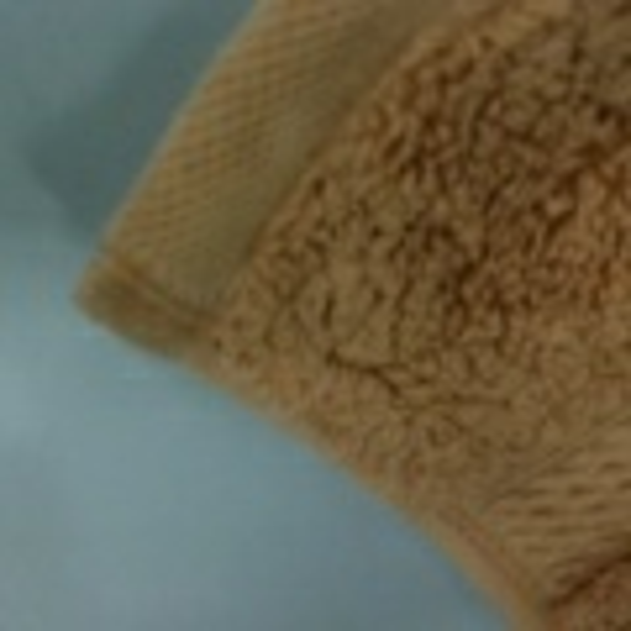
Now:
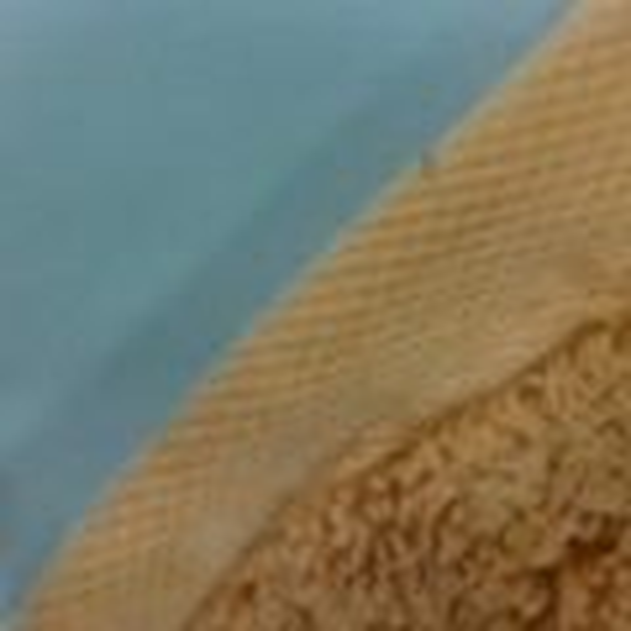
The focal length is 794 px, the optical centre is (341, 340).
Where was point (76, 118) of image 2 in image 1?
out of view
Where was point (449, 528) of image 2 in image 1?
[486, 120]
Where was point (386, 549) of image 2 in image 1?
[432, 141]
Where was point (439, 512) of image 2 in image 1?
[478, 104]
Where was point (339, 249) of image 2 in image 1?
out of view
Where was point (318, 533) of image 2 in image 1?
[375, 128]
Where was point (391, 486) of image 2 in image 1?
[438, 79]
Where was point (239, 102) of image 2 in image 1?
out of view
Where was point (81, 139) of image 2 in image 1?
out of view
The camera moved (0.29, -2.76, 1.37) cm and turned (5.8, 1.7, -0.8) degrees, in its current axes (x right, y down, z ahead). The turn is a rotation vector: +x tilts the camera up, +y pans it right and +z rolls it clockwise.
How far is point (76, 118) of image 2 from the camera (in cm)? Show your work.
In image 1: out of view, so can't triangulate
Depth by eye ≈ 5.7 cm
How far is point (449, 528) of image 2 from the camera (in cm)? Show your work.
In image 1: (486, 120)
Lens distortion: small
Corrected for the turn = (486, 120) rotated by (-5.8, -1.7, 0.8) degrees = (461, 207)
Parallax in y = 207 - 528 = -321 px
Pixels from centre = 207 - 340 = -133 px
Depth = (focal length * move down - pixels from centre * move ahead) / parallax = (794 * (-2.76) - (-133) * 1.37) / (-321) = (-2191.44 - (-182.21)) / (-321) = -2009.23 / (-321) = 6.3 cm
